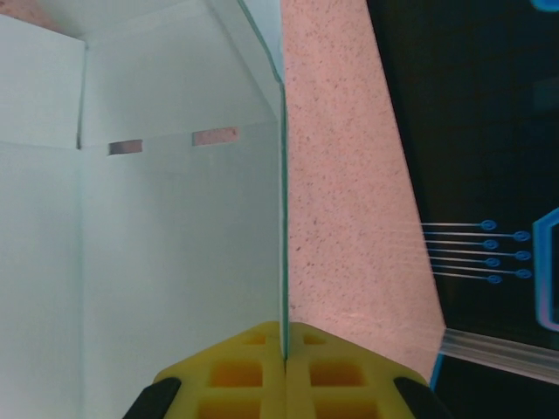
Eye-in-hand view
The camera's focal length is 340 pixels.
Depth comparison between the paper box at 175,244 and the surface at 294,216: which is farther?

surface at 294,216

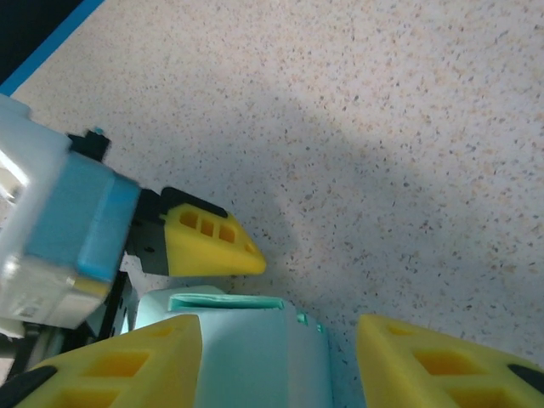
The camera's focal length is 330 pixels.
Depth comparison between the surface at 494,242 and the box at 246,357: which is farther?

surface at 494,242

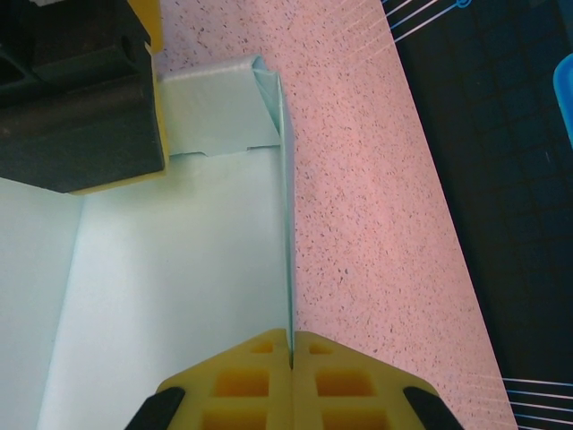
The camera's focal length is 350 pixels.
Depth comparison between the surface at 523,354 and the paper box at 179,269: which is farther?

surface at 523,354

